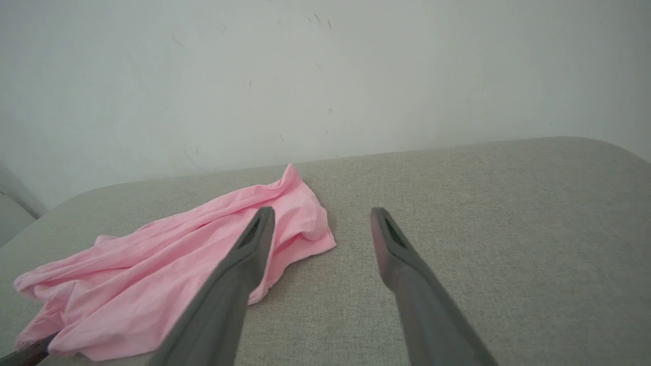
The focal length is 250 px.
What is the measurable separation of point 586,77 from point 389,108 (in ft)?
1.132

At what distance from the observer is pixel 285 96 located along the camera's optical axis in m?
0.510

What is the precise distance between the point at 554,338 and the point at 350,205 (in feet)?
0.661

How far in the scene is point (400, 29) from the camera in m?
0.414

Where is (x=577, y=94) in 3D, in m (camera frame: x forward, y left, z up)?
(0.434, -0.464, 0.159)

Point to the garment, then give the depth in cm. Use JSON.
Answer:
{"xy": [168, 269], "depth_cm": 23.3}

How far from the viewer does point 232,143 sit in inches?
23.46

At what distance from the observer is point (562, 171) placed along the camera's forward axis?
29.3 cm

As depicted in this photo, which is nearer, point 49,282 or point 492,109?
point 49,282

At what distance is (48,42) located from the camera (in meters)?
0.504

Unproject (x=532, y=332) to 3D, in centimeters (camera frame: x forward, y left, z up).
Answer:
(16.0, -14.1, -10.2)

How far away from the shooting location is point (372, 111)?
0.506 m

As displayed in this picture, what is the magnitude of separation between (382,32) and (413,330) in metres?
0.467

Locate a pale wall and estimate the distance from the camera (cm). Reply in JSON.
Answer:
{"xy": [325, 75], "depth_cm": 47.7}

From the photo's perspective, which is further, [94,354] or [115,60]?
[115,60]

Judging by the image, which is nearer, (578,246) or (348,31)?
(578,246)

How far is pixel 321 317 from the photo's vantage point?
195 millimetres

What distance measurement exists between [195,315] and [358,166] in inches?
13.27

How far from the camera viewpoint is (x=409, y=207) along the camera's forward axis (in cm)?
27.7
